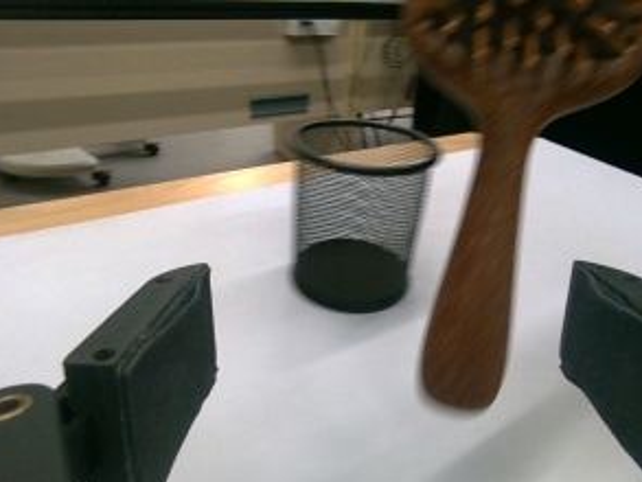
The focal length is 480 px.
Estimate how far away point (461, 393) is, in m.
0.16
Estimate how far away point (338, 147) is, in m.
0.31
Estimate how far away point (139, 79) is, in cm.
129.3
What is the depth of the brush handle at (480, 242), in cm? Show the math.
Real size ≈ 9.4 cm
Endpoints: (457, 405), (497, 130)
Size in pixels = √((497 − 457)² + (405 − 130)²) = 278 px
Depth = focal length × real size ÷ size in pixels = 480 × 9.4 ÷ 278 = 16.2 cm
